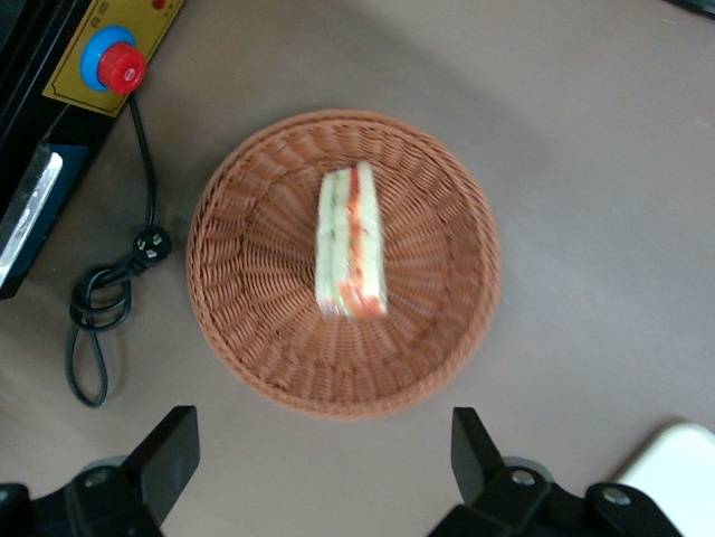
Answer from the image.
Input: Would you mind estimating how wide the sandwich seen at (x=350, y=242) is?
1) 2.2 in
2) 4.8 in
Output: 1
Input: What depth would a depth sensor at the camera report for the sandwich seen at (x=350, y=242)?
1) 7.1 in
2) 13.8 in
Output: 2
